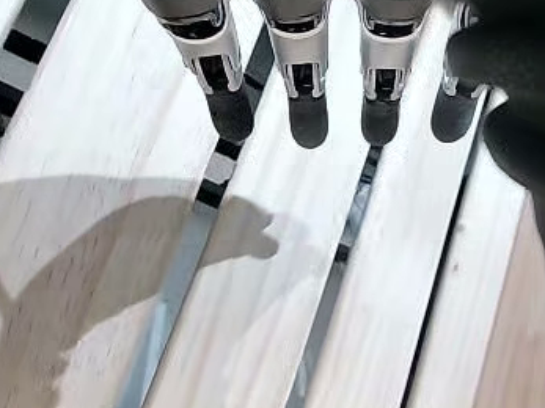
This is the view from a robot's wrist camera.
Prompt: The point at 525,211: more than 20 centimetres from the lens or not? Reply YES or NO.
Response: YES

Prompt: Give me the range from the camera to the point at 60,203. I need it in cm.
Response: 17.0

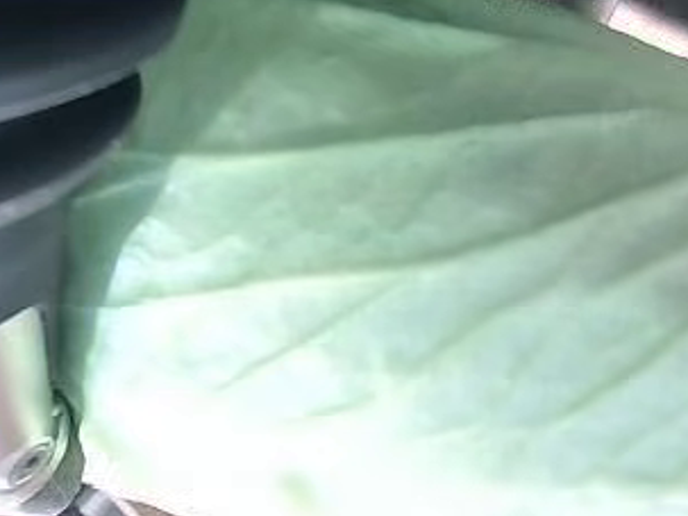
Prompt: The point at 171,339: more than 4 centimetres from the lens or not? Reply YES or NO.
Response: YES

Prompt: Give me the range from the camera to the point at 194,426. I need it in cm.
Response: 9.4

